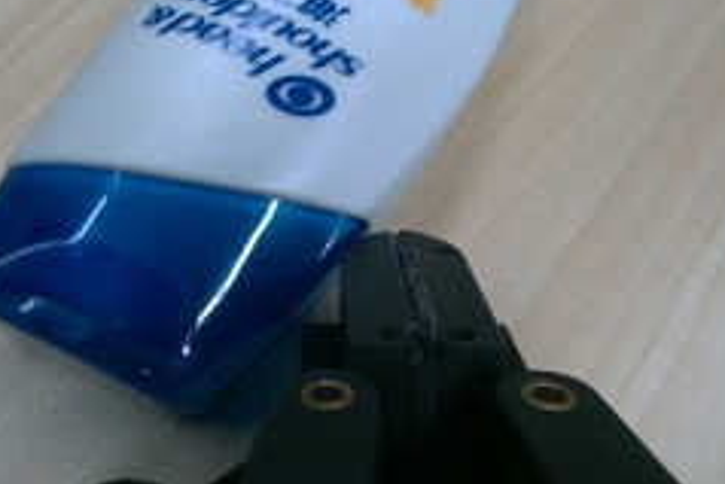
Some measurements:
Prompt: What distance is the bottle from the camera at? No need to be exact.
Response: The camera is separated from the bottle by 4 inches.

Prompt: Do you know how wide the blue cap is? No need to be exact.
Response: For the blue cap, the width is 1 inch.

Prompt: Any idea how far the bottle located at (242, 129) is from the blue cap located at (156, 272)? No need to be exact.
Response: Straight-line distance, the bottle located at (242, 129) to the blue cap located at (156, 272): 1 inch.

